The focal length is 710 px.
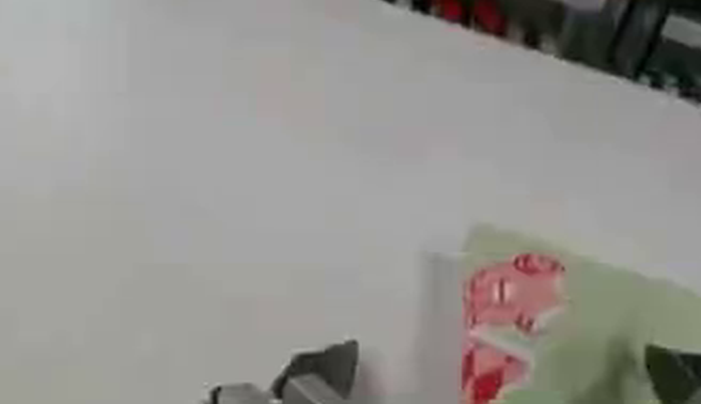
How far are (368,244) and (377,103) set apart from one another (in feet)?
0.44

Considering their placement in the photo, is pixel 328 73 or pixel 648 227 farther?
pixel 328 73

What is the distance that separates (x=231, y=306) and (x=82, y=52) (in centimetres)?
18.4

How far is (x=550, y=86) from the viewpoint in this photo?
1.633ft

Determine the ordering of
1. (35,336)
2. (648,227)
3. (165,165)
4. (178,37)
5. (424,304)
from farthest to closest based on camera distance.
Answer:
1. (178,37)
2. (648,227)
3. (165,165)
4. (424,304)
5. (35,336)

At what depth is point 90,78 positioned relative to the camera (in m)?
0.34

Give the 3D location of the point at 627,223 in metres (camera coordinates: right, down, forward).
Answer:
(0.146, 0.011, 0.355)

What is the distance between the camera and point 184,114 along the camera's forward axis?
0.34 meters

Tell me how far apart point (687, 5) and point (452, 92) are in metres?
0.99

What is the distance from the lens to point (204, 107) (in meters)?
0.35

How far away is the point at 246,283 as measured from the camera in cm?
25.0

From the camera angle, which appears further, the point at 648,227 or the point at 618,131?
the point at 618,131

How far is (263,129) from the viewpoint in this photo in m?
0.34

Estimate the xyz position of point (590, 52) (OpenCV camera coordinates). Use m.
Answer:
(0.434, -0.271, 1.221)

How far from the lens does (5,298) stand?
0.730 ft

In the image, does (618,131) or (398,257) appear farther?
(618,131)

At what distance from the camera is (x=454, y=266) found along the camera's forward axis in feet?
0.94

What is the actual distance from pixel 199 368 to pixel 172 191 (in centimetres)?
9.1

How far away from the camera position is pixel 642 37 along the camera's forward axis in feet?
3.69

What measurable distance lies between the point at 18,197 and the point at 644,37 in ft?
3.57

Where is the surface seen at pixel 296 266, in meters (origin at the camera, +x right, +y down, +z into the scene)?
(-0.019, 0.023, 0.264)

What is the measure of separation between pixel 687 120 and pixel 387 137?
28.5 centimetres

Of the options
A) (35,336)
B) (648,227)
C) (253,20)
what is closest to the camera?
(35,336)
